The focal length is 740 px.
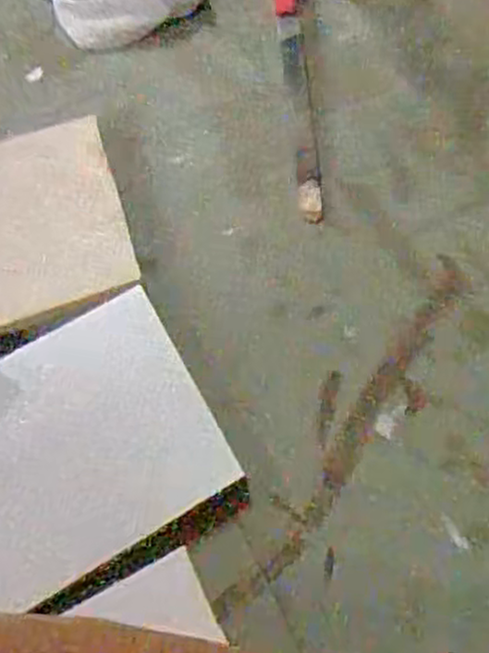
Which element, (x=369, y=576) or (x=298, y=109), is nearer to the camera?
(x=369, y=576)

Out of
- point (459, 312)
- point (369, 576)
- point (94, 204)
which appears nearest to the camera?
point (369, 576)

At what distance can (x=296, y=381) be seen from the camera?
0.525m

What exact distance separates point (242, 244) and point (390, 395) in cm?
15.9

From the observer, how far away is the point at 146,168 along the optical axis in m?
0.597

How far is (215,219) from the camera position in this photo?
571 mm

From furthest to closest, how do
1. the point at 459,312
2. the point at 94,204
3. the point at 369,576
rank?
the point at 94,204 → the point at 459,312 → the point at 369,576

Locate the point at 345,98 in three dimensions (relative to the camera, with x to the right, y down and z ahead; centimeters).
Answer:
(8.5, -19.4, 61.1)

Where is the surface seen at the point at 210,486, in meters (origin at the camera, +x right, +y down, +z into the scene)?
(-0.021, 0.103, 0.497)

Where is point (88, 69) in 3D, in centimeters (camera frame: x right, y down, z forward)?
(-13.7, -22.5, 64.6)

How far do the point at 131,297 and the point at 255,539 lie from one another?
187 millimetres

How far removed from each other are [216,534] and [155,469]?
5.9 centimetres

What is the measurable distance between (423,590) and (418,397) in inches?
4.80

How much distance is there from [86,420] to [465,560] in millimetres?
266

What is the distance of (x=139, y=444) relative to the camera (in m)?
0.515

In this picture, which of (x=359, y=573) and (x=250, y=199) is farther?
(x=250, y=199)

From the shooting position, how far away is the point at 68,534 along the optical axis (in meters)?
0.494

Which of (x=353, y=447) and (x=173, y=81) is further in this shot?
(x=173, y=81)

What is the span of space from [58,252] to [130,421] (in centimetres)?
14.5

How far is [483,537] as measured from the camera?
47.9cm

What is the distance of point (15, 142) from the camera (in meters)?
0.615

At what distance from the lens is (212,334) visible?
1.762 feet

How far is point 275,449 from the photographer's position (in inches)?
20.02
